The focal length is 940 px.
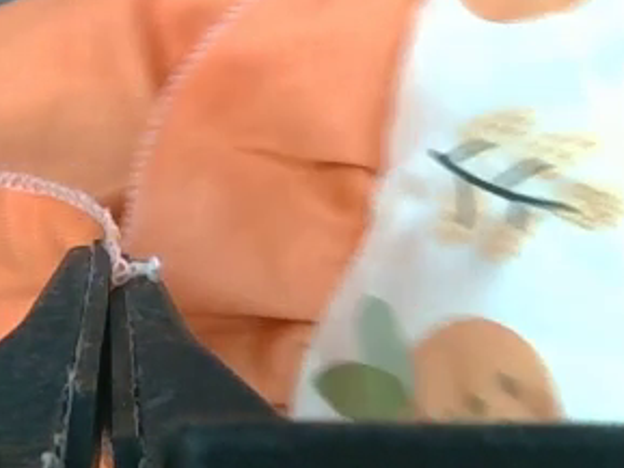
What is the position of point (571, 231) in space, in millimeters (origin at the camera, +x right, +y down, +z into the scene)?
(47, -1, 188)

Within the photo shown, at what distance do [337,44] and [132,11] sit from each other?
0.049m

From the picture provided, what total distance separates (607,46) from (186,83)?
8.9cm

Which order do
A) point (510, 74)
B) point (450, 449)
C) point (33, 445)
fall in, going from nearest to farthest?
1. point (450, 449)
2. point (33, 445)
3. point (510, 74)

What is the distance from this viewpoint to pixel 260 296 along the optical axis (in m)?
0.211

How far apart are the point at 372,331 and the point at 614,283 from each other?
45 millimetres

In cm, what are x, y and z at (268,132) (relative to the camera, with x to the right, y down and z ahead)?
(-1.1, -2.4, 21.9)

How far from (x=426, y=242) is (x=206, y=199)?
0.050 metres

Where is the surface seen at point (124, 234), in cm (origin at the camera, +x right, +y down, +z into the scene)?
(-4.3, 0.0, 20.8)

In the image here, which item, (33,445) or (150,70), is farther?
(150,70)

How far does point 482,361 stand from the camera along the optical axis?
0.596 ft

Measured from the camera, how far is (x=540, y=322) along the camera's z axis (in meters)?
0.182

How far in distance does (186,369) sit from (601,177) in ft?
0.393

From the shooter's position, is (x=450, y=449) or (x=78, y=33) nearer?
(x=450, y=449)

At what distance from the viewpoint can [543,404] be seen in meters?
0.177

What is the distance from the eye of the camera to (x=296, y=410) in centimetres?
20.1

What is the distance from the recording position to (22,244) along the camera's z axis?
20.5 cm

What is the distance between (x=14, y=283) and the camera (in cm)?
20.4

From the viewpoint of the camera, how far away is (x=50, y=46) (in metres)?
0.221

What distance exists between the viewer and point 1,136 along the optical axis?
0.218 metres

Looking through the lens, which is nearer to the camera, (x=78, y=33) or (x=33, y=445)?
(x=33, y=445)

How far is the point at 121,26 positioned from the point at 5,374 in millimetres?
144

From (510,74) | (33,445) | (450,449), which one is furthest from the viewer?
(510,74)
